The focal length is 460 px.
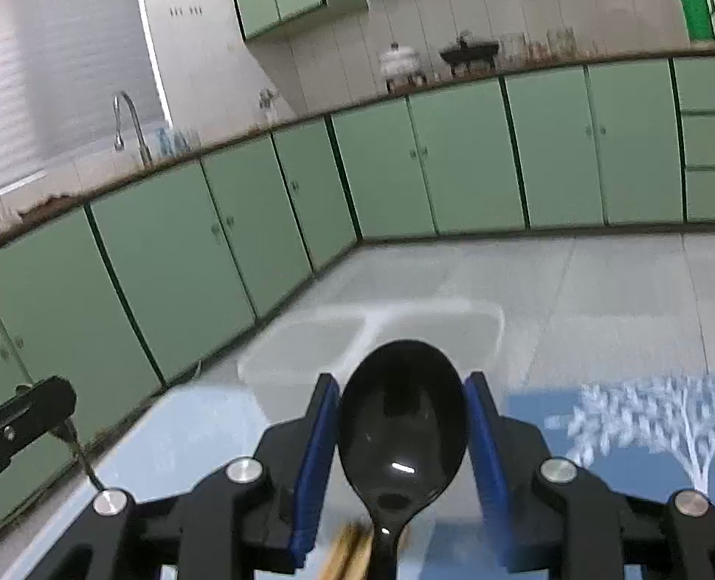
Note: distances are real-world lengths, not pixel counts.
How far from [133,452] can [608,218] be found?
1914mm

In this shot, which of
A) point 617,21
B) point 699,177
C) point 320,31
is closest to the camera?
point 699,177

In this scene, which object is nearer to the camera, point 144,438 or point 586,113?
point 144,438

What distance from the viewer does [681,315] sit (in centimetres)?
110.6

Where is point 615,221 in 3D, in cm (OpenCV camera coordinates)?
(110.4, -29.3, 170.3)

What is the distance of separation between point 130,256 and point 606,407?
1.486 metres

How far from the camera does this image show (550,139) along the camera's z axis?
1698mm

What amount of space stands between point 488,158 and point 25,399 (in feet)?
6.539

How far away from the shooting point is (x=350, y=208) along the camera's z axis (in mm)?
2427

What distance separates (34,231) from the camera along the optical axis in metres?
1.122

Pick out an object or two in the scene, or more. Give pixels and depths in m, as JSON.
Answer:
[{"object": "black plastic spoon", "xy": [401, 444], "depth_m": 0.113}]

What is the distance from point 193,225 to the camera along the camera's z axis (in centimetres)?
159.4

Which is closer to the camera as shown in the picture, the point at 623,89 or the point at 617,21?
the point at 623,89

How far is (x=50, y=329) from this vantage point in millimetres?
1177

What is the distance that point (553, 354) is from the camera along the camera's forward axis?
3.855 feet

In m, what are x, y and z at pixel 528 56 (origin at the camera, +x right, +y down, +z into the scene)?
(0.736, -1.034, 1.699)

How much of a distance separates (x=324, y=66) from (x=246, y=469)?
2988 mm

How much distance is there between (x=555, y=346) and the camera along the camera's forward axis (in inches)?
47.28
